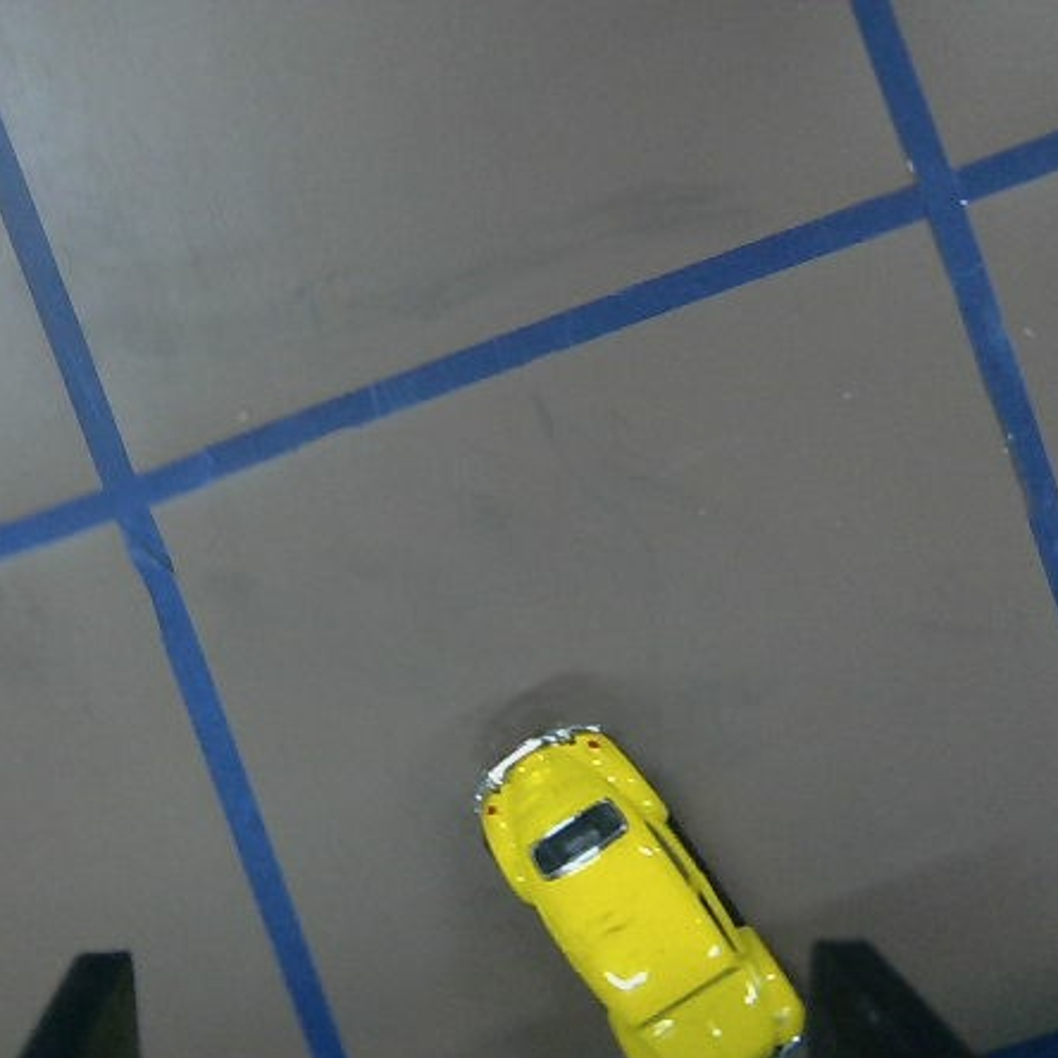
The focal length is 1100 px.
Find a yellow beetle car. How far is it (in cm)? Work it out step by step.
Position in the image: (704, 1011)
Endpoints: (567, 958), (700, 869)
Apparent span = √((700 - 567)² + (958 - 869)²) = 160 px
Actual span ≈ 4.3 cm
Distance = focal length · actual span / apparent span = 1100 · 4.3 / 160 = 29.6 cm
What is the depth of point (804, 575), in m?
0.31
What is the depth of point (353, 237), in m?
0.31
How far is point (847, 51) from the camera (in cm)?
29.8
